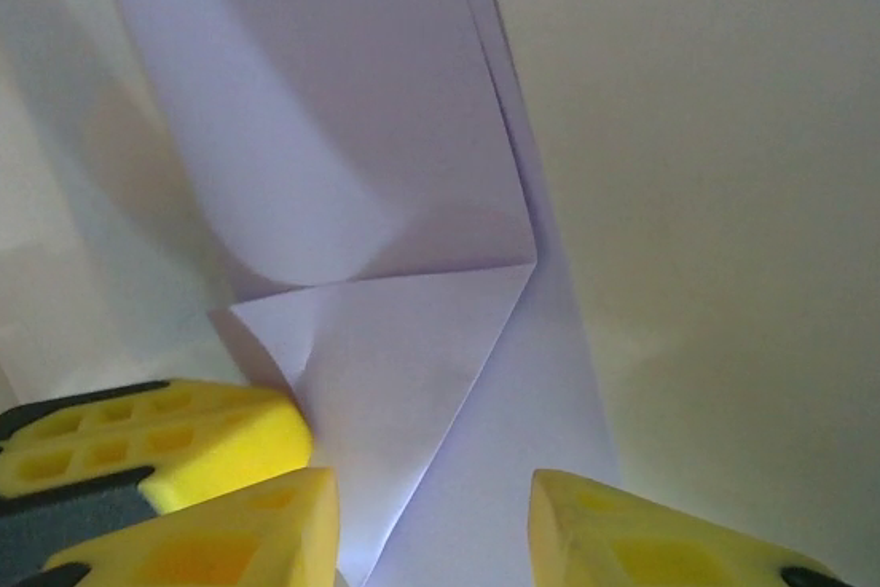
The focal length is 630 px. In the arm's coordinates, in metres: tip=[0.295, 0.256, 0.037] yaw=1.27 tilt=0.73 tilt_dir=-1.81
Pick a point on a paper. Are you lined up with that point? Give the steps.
Paper: at (381, 354)
Where the gripper would land, going straight down: (527, 415)
Gap right in the image ≈ -0.037 m
Gap up in the image ≈ -0.005 m, ignoring height (the point only appears above the landing spot because of the viewpoint)
Image right, in the arm's axes = (cos(yaw), sin(yaw)) = (cos(1.27), sin(1.27)) = (0.296, 0.955)
Image up, in the arm's axes = (-sin(yaw), cos(yaw)) = (-0.955, 0.296)
Move = gap right × image right + gap up × image up = -0.037 × (0.296, 0.955) + (-0.005) × (-0.955, 0.296) = (-0.006, -0.037) m
Goal = tip + move = (0.295, 0.256) + (-0.006, -0.037) = (0.289, 0.219) m
Length of the move = √((-0.006)² + (-0.037)²) = 0.037 m
Lined up (within 0.02 m)? 0.037 ≥ 0.02, so no
